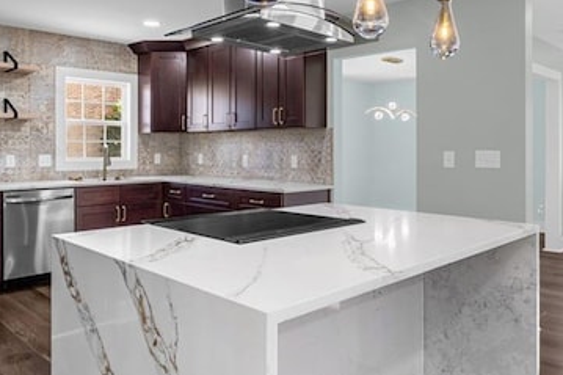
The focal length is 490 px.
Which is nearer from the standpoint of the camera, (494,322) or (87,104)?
(494,322)

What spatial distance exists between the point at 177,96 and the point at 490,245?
434 cm

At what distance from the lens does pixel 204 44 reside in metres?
5.25

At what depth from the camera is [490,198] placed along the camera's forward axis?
353 centimetres

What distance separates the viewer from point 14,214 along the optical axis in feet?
13.9

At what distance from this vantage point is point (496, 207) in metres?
3.50

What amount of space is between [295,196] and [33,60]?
297cm

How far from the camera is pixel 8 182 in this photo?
15.2ft

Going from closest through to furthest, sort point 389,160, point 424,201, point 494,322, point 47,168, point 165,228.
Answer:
1. point 165,228
2. point 494,322
3. point 424,201
4. point 47,168
5. point 389,160

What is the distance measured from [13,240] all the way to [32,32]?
2.09 m

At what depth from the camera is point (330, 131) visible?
4.61 metres

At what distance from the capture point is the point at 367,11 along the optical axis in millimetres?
1885

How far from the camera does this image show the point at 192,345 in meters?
1.22

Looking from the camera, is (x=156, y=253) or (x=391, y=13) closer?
(x=156, y=253)

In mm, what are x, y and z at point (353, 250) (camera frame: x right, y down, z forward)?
(234, 200, 1618)

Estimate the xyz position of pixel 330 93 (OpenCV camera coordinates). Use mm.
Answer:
(443, -867, 4447)

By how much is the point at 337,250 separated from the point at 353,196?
623 cm

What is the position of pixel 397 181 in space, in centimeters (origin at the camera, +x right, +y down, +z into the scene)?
(185, -12, 787)

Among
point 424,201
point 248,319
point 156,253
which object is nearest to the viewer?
point 248,319

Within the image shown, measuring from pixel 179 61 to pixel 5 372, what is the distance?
144 inches

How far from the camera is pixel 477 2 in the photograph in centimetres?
349

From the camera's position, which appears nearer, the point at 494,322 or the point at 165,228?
the point at 165,228

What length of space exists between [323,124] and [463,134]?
50.8 inches
